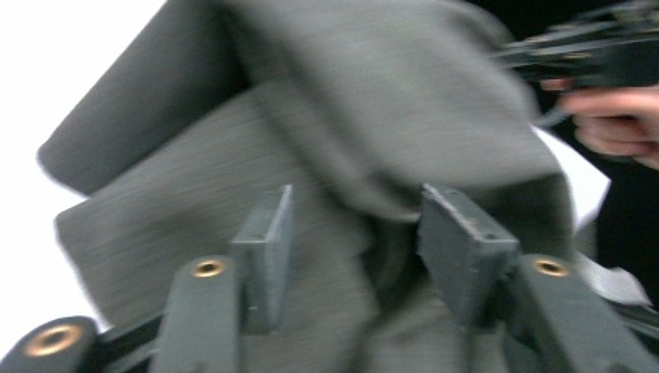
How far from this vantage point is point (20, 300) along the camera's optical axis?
0.571 ft

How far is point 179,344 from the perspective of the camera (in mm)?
53

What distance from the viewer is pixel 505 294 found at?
7.0cm

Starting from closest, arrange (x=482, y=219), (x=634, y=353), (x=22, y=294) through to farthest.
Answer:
(x=634, y=353) < (x=482, y=219) < (x=22, y=294)

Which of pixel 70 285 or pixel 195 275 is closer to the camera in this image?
pixel 195 275

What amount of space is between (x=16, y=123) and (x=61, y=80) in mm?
48

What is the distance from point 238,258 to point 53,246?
0.601ft

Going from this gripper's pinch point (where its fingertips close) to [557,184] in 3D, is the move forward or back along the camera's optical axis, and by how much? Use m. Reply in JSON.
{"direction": "forward", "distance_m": 0.053}

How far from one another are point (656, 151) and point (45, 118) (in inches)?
17.93

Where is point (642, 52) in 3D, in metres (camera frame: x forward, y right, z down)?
(0.234, 0.218, -0.094)

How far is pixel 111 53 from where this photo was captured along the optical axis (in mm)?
277

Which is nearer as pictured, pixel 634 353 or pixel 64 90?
pixel 634 353

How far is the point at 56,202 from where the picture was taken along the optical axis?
20.4 centimetres

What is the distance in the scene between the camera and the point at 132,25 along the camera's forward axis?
30.3cm

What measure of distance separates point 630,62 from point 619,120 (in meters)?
0.05

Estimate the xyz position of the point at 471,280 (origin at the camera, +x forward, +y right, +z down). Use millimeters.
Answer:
(72, 30, 20)

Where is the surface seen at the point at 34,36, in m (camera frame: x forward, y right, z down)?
(0.260, -0.229, -0.117)

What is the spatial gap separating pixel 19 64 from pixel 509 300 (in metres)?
0.33

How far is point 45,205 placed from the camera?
20.1 cm

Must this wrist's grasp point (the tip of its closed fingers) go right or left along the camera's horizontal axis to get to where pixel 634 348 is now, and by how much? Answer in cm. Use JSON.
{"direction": "right", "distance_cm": 3.7}

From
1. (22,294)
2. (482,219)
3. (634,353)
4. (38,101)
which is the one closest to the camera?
(634,353)

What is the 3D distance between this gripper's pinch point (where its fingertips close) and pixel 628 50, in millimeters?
258

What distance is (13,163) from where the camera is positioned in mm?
207

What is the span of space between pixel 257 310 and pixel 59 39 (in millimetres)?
313

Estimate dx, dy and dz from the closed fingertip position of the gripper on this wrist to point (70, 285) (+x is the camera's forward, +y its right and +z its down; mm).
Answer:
(71, -152, 47)

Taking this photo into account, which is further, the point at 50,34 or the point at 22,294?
the point at 50,34

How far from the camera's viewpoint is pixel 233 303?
61mm
